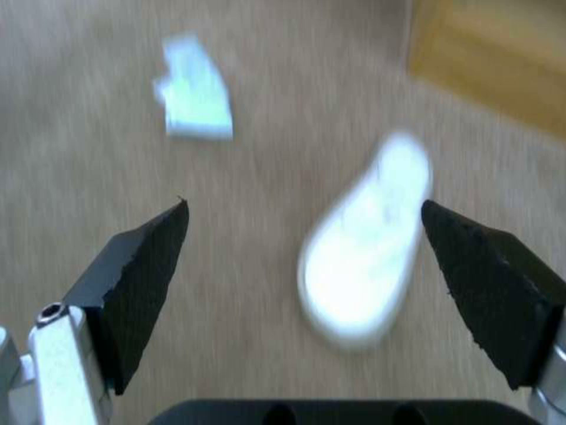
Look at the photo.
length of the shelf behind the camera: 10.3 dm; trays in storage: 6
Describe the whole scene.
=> A gripper with two dark fingers is held open over a blurry brownish surface. Between and beyond the fingers are a white elongated object with one wider end and a smaller pale blue-white piece. A yellowish-brown, wood-like object shows in the top right corner.
Estimate the distance that separates the point at pixel (198,104) and the surface at (428,98). Answer in mm. Return JSON.
=> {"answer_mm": 418}
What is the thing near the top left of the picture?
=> It is a small, blurry, pale blue-white piece of something with an uneven outline, possibly paper or cloth.
Along the viewing direction, how far away is the point at pixel (198,104) in mm? Return JSON.
=> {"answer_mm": 429}
From the viewpoint of this shot, is the point at pixel (365,271) under 700 millimetres away? Return JSON.
=> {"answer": true}
How far is the surface at (428,98) from where the picture was taken in mm? Return JSON.
=> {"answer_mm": 536}
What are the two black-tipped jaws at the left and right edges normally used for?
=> Gripping and picking things up.
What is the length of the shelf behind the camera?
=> 10.3 dm
